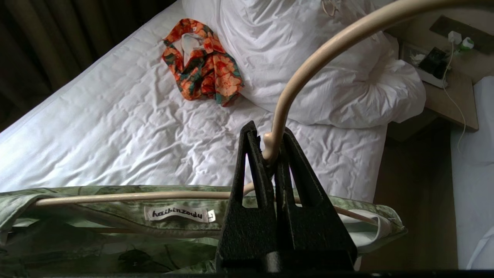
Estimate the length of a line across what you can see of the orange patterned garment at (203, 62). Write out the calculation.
Real span ≈ 22.3 cm
Edge pixels: (175, 78), (224, 51)
Span in pixels = sqrt((224 - 175)^2 + (78 - 51)^2) = 56 px
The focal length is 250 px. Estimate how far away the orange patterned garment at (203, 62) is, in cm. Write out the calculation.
Distance = focal length * real span / span in pixels = 250 * 22.3 / 56 = 99.6 cm
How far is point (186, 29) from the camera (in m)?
1.056
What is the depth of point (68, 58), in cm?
146.0
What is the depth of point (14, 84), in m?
1.401
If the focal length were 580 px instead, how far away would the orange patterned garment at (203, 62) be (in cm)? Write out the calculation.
Distance = focal length * real span / span in pixels = 580 * 22.3 / 56 = 231.0 cm
